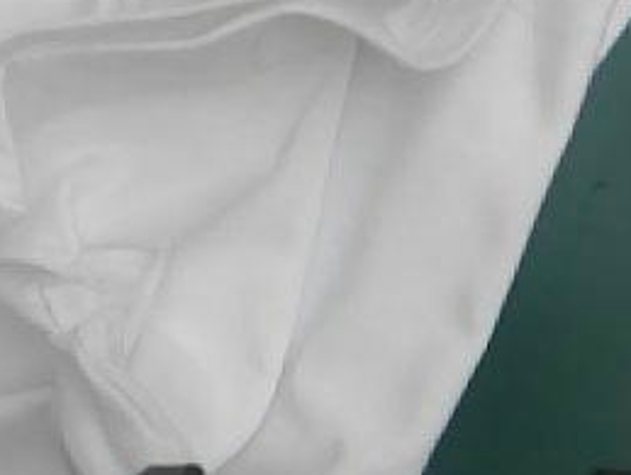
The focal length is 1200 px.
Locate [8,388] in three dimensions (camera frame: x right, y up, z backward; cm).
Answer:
(-7.2, -3.6, -28.9)

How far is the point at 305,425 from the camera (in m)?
0.277

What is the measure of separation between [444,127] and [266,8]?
0.049 meters

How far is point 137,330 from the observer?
0.280 metres

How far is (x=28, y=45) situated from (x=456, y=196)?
102 millimetres

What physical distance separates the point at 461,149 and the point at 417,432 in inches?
2.57

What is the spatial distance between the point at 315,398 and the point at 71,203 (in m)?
0.071

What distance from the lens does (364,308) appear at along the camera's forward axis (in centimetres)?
27.7

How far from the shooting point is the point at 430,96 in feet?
0.906

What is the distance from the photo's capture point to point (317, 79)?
27.6cm

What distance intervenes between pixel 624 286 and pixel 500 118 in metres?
0.048

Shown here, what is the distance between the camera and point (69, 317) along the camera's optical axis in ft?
0.916

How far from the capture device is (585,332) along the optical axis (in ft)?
0.906

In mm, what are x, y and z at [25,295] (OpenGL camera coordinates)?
(-66, -13, -279)

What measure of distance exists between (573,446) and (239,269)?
0.288 feet

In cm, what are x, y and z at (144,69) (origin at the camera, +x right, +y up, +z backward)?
(-3.8, 3.8, -27.4)

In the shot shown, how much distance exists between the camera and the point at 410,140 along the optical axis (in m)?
0.277

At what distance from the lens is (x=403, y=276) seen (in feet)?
0.906
